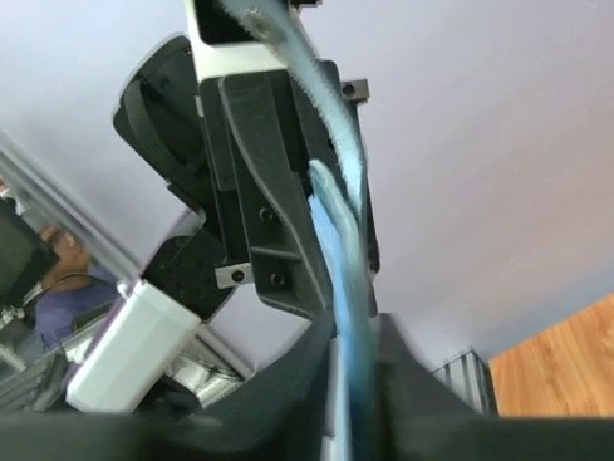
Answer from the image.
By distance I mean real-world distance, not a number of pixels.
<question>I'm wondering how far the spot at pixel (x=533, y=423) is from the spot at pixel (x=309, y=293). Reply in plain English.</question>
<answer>I get 189 millimetres.</answer>
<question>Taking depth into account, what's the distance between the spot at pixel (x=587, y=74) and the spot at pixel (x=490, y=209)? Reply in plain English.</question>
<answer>roughly 195 millimetres</answer>
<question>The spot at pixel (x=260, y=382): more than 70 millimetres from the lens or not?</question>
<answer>Yes.</answer>
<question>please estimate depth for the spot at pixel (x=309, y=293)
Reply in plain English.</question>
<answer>Estimated at 220 millimetres.</answer>
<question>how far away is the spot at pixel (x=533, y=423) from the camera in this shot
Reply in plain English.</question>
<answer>Depth: 32 millimetres.</answer>
